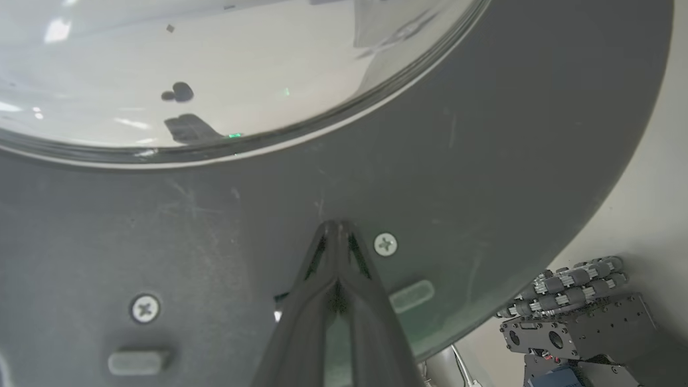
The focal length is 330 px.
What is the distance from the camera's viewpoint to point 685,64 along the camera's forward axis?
0.397 m

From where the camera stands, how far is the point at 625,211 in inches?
18.46

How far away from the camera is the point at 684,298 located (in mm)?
397

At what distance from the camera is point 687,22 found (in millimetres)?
392

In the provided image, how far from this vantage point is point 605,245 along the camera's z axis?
1.628ft

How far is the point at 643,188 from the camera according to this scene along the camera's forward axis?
447mm

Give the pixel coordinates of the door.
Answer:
(498, 162)

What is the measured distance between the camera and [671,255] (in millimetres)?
412
